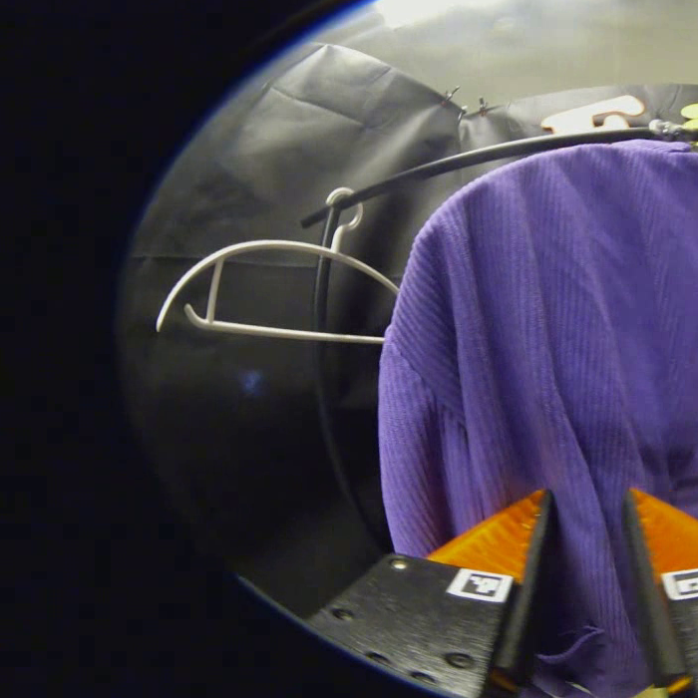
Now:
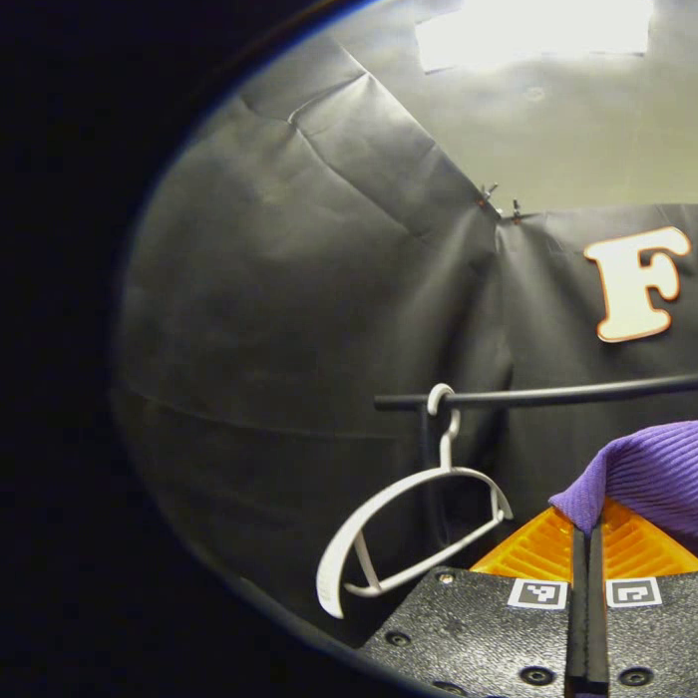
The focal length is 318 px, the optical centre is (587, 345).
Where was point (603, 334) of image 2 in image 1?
hidden
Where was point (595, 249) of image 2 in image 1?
[551, 119]
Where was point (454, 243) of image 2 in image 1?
[409, 130]
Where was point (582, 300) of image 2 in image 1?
hidden
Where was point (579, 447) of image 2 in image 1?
hidden
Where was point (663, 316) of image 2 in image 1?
hidden
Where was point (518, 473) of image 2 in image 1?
hidden
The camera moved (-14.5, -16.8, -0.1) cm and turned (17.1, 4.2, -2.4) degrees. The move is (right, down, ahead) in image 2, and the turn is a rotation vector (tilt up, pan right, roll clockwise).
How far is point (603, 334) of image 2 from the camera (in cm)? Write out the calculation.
In image 1: hidden, so can't triangulate
Estimated depth ≈ 70.0 cm
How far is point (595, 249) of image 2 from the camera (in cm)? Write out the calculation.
In image 1: (551, 119)
Lens distortion: too large to triangulate
Estimated depth ≈ 80.0 cm
